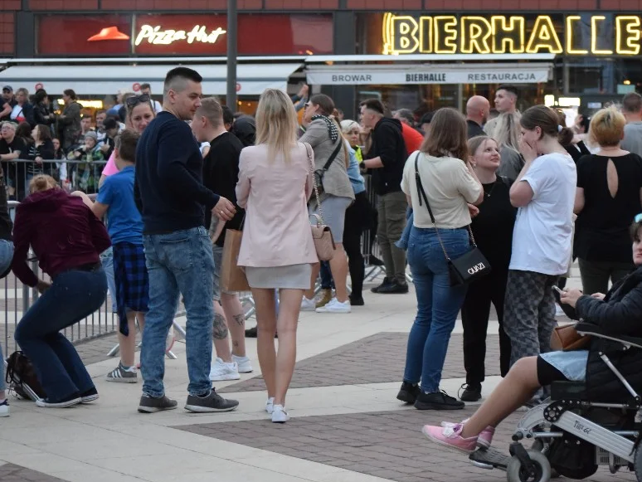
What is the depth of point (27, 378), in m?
15.725
